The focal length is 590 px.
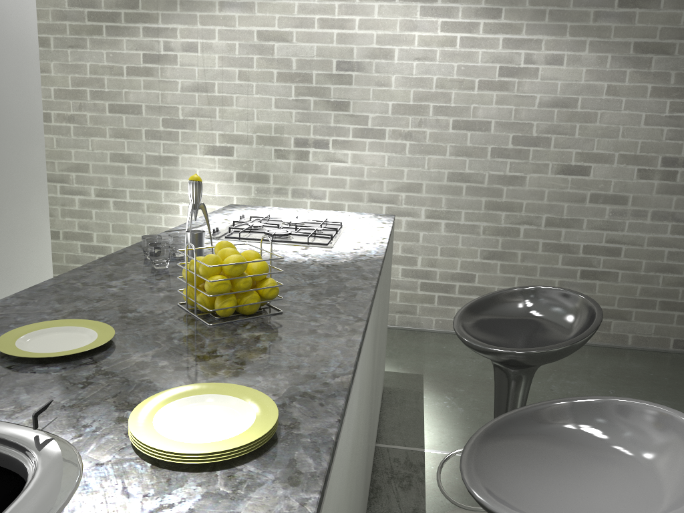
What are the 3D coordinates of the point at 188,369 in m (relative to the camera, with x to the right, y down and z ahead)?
(-0.29, 0.21, 1.10)

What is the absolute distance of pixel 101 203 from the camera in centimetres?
440

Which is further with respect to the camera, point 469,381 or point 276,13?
point 276,13

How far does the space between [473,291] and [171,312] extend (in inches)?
121

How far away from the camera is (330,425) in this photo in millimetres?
926

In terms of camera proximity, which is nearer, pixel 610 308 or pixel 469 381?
pixel 469 381

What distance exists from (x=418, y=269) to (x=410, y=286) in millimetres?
140

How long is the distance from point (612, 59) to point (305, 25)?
78.3 inches

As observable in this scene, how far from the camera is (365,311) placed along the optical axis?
4.91 ft

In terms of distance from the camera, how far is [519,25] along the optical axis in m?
3.78

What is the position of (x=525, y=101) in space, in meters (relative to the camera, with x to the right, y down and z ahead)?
(1.20, -1.01, 3.88)

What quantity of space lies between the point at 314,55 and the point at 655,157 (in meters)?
2.33

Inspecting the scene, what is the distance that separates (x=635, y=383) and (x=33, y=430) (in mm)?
3522

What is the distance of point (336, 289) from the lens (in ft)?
5.52

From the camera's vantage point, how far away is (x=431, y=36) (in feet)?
12.7

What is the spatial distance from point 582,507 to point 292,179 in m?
3.38

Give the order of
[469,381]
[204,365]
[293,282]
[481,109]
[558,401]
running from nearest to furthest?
1. [204,365]
2. [558,401]
3. [293,282]
4. [469,381]
5. [481,109]

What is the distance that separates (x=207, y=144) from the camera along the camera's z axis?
165 inches

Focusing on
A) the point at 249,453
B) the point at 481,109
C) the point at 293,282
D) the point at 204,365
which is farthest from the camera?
the point at 481,109

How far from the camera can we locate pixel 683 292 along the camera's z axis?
13.1 ft

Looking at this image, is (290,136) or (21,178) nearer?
(21,178)

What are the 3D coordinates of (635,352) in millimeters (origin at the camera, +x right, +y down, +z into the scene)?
(2015, 658, 4067)

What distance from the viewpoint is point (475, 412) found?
3.09 metres
